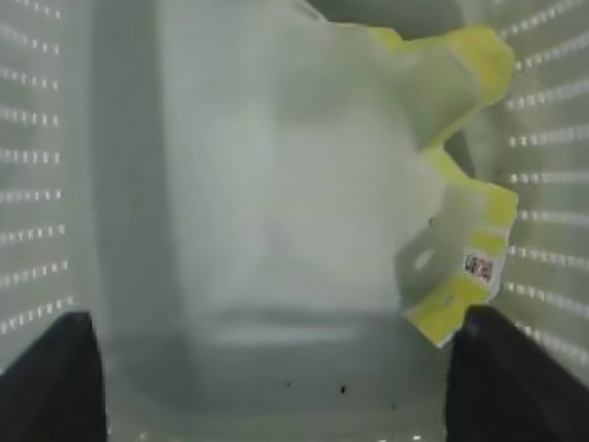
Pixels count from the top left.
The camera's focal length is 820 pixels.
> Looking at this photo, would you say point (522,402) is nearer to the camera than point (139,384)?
Yes.
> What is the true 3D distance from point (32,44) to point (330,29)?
8.6cm.
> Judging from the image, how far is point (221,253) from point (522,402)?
16.0cm.
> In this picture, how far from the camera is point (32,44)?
22.7cm.
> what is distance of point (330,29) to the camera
24.0cm.
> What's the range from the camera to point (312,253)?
24.5cm.
